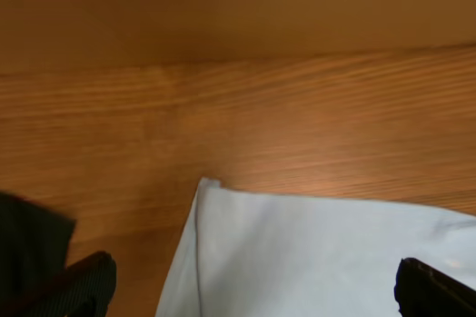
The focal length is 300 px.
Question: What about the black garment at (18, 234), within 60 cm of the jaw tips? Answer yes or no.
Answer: Yes.

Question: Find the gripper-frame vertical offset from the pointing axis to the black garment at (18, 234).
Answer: Down 9.6 cm.

